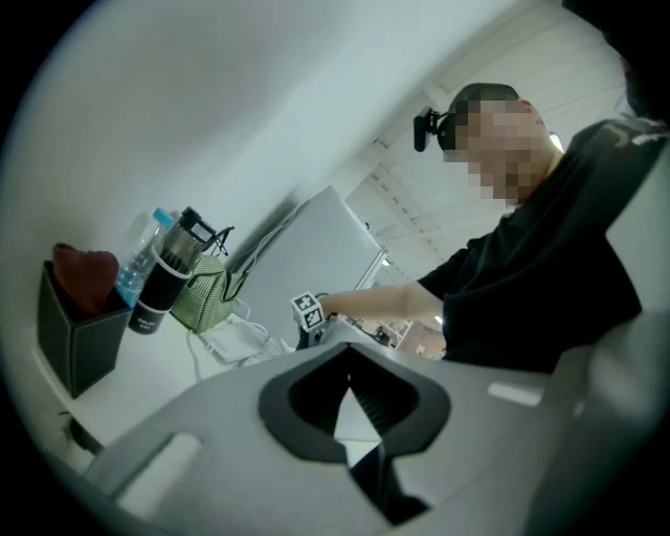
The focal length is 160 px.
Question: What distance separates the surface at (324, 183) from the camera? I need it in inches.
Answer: About 50.4 inches

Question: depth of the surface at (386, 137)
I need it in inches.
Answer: About 58.8 inches

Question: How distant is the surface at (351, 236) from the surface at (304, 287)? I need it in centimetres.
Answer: About 35.0 centimetres

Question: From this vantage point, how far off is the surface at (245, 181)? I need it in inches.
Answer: About 13.8 inches

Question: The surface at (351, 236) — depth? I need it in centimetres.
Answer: About 80.3 centimetres

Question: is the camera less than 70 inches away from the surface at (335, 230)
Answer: Yes

